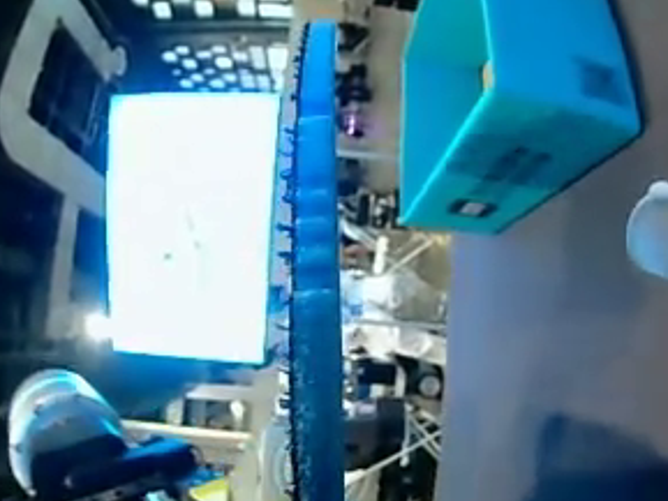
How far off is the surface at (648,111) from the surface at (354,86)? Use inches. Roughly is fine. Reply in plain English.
My estimate is 235 inches.

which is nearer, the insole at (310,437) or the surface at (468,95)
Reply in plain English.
The insole at (310,437) is in front.

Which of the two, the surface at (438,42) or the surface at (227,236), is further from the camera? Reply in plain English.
The surface at (227,236) is the more distant one.

